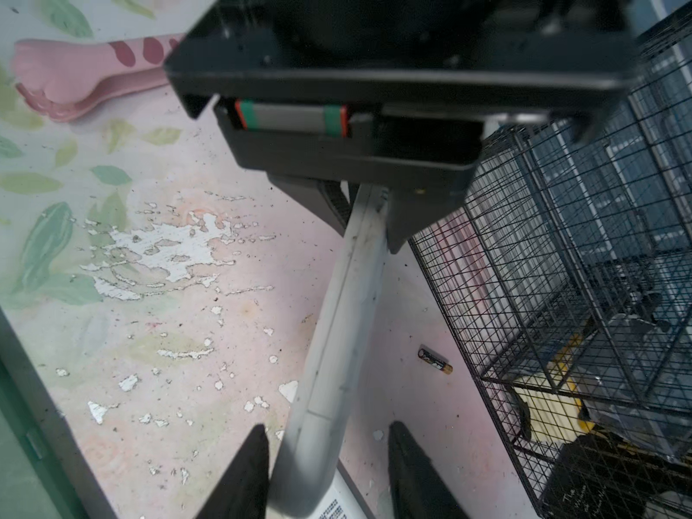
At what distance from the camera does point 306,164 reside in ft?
0.28

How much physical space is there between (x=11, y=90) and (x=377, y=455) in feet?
1.37

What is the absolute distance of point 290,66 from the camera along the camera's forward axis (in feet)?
0.22

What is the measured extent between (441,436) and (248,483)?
0.31 m

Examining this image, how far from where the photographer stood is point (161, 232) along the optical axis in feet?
0.77

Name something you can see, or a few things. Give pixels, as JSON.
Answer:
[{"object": "remote control", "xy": [345, 288]}]

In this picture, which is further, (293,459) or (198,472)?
(198,472)

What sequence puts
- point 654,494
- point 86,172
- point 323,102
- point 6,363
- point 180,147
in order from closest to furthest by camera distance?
point 323,102 < point 6,363 < point 86,172 < point 180,147 < point 654,494

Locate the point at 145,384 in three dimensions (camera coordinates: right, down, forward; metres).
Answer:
(-0.153, 0.089, 0.208)

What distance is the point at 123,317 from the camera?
211 mm

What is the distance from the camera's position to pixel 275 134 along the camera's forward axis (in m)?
0.08

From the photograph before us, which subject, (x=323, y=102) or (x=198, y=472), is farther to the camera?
(x=198, y=472)

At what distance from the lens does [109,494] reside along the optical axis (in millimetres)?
186

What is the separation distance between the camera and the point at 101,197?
0.22 m

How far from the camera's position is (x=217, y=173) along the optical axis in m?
0.27

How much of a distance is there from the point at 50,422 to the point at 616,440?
19.54 inches

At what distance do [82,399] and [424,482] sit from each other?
24.2cm

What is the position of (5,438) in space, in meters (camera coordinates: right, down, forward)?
(-0.200, 0.097, 0.153)
